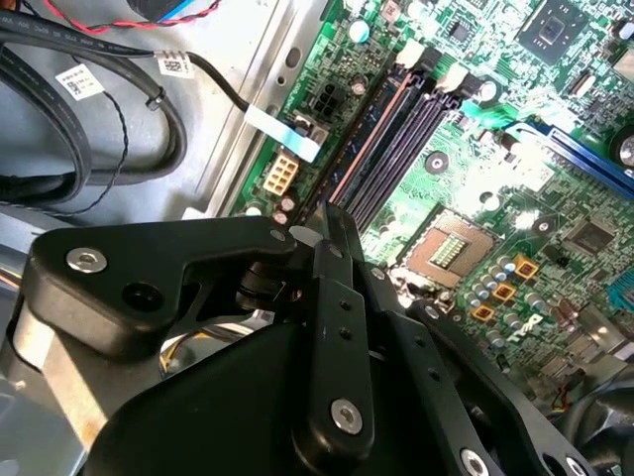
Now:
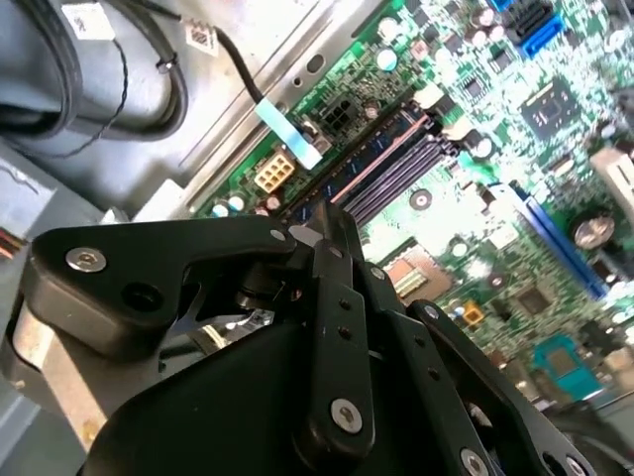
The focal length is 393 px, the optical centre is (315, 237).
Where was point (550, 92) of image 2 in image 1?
[546, 9]
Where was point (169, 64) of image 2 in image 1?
[158, 100]
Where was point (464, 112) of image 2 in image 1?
[455, 60]
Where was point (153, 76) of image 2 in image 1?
[149, 116]
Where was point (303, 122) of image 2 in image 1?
[295, 118]
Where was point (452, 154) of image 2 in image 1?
[453, 106]
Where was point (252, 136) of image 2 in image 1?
[253, 145]
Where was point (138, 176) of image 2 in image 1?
[162, 210]
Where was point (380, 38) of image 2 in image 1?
[348, 11]
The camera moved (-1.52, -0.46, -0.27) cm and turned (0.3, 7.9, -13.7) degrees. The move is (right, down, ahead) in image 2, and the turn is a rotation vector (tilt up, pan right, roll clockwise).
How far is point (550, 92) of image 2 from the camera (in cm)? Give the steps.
Same point in image 1: (546, 9)
Lens distortion: small
Corrected for the turn = (546, 9) rotated by (-0.3, -7.9, 13.7) degrees = (520, 79)
Parallax in x = 520 - 550 = -30 px
Pixels from centre = 520 - 315 = 205 px
Depth = (focal length × move right - pixels from centre × move ahead) / parallax = (393 × (-1.52) - 205 × (-0.27)) / (-30) = (-597.36 - (-55.35)) / (-30) = -542.01 / (-30) = 18.1 cm
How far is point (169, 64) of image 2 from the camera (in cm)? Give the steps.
Same point in image 1: (158, 100)
Lens distortion: small
Corrected for the turn = (158, 100) rotated by (-0.3, -7.9, 13.7) degrees = (132, 52)
Parallax in x = 132 - 169 = -37 px
Pixels from centre = 132 - 315 = -183 px
Depth = (focal length × move right - pixels from centre × move ahead) / parallax = (393 × (-1.52) - (-183) × (-0.27)) / (-37) = (-597.36 - 49.41) / (-37) = -646.77 / (-37) = 17.5 cm
